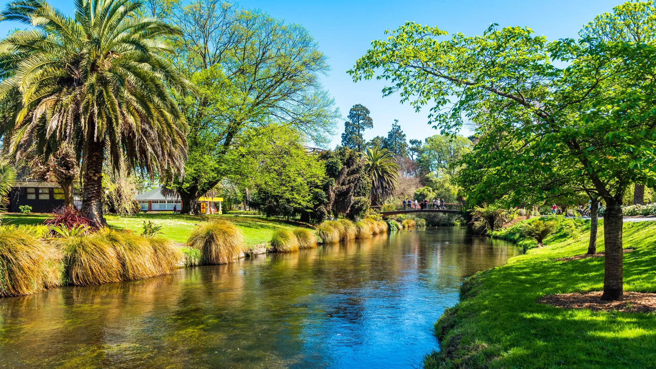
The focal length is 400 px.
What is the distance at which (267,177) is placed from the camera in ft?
102

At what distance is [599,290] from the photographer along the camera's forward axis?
9055 mm

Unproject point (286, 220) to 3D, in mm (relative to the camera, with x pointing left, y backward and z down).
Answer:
(4032, -38625, 3493)

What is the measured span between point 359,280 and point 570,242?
42.5 feet

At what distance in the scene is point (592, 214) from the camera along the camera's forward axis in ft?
50.3

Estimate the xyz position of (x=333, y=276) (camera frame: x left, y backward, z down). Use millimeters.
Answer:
(-225, -16859, 3919)

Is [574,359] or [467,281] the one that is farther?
[467,281]

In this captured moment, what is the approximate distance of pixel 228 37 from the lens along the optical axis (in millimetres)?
32375

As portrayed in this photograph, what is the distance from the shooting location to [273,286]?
14.6m

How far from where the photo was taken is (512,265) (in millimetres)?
14906

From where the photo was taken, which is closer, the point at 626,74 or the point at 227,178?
the point at 626,74

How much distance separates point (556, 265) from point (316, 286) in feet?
27.2

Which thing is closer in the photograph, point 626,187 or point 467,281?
point 626,187

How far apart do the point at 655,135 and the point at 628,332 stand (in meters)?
2.98

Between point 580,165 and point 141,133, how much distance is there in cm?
1662

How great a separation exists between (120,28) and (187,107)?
10531 millimetres

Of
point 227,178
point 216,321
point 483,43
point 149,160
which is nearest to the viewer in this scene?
point 483,43

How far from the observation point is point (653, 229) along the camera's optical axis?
1577cm

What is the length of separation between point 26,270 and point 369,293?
10838 mm

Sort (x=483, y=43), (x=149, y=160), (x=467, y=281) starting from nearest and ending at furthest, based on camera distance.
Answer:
(x=483, y=43), (x=467, y=281), (x=149, y=160)

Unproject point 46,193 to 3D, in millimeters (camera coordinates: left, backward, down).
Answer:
(28157, -39719, 868)

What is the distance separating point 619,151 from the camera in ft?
18.5

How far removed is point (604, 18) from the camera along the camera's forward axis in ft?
49.4
